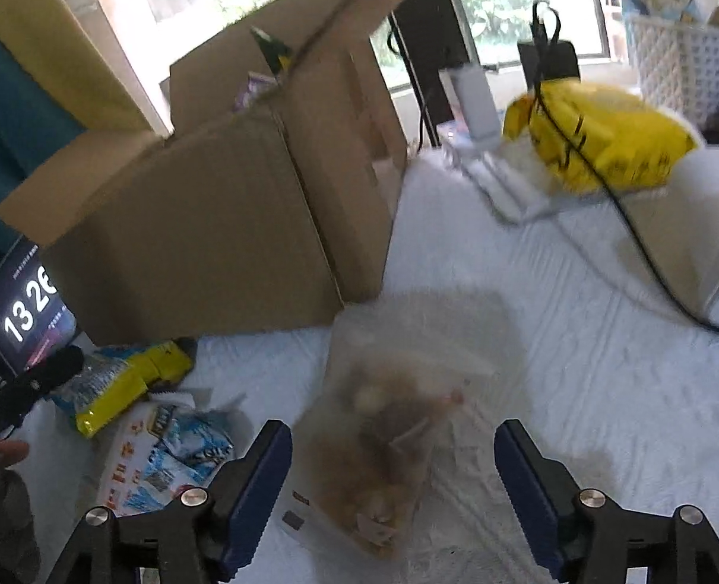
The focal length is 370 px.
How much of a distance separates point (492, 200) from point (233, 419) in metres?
0.21

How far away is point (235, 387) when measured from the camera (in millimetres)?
206

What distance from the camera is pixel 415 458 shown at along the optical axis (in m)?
0.13

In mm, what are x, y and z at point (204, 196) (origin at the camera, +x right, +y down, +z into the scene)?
(-74, -47, 160)

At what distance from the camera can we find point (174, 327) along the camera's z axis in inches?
8.84

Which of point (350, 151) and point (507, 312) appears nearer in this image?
point (507, 312)

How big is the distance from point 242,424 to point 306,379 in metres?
0.04

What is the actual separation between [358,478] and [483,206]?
0.20m

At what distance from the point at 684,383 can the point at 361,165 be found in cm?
20.6

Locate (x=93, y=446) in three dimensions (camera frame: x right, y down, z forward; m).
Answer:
(-0.183, 0.096, 0.182)

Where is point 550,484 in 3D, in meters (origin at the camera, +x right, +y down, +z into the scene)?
(0.045, 0.046, 0.070)

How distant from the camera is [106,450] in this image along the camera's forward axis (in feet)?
0.57

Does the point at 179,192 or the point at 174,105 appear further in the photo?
the point at 174,105

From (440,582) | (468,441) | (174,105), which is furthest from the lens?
(174,105)

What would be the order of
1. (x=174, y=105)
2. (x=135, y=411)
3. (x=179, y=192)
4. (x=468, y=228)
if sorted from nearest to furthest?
(x=179, y=192) < (x=135, y=411) < (x=468, y=228) < (x=174, y=105)

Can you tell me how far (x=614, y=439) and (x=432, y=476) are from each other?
7.4cm

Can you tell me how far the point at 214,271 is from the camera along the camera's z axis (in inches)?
7.36

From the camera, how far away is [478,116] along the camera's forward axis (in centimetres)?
25.2

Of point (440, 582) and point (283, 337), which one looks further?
point (283, 337)

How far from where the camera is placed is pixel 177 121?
383 mm

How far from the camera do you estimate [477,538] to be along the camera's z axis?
10.3 cm

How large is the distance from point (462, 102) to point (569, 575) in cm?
29.0

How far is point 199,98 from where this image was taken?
14.41 inches
